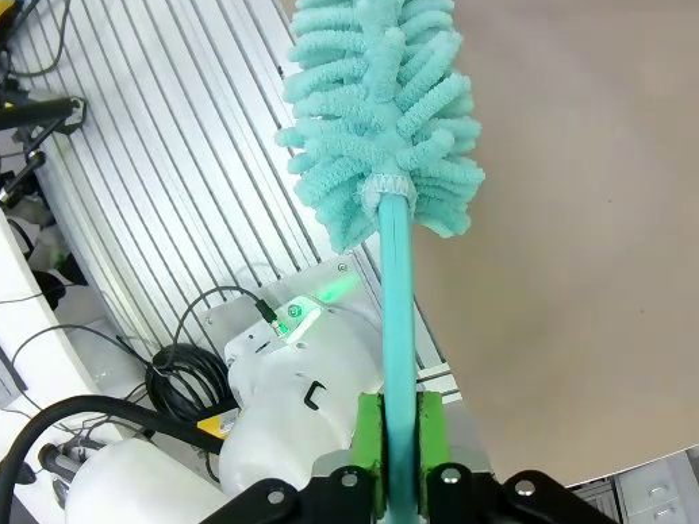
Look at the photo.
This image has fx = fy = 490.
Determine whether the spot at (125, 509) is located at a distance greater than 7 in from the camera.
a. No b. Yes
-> b.
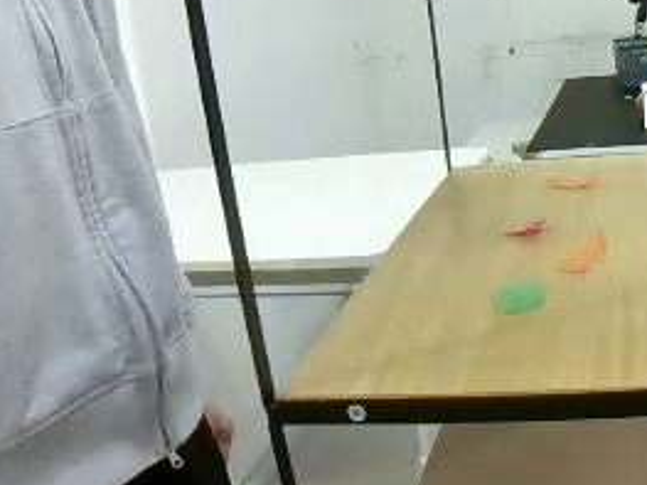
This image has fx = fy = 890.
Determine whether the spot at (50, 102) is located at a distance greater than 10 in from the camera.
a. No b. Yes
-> b.
